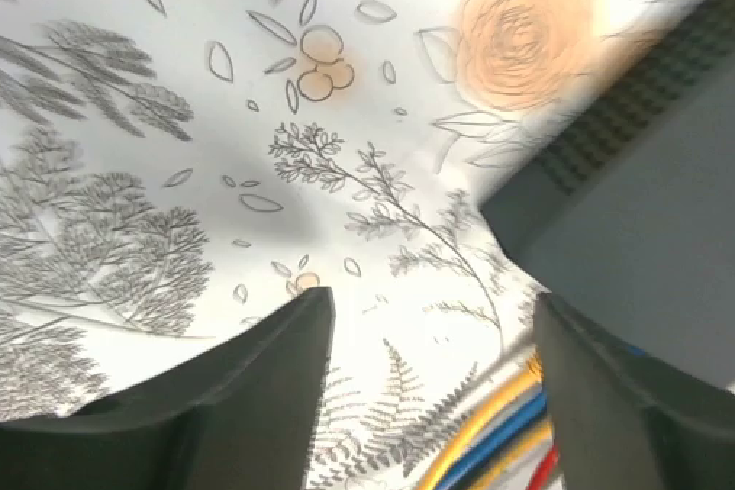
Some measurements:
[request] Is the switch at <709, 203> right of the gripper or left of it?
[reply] From what I can see, right.
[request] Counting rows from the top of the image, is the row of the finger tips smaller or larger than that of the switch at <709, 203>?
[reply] The row number is larger for the finger tips.
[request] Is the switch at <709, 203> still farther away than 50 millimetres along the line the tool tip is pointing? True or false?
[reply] false
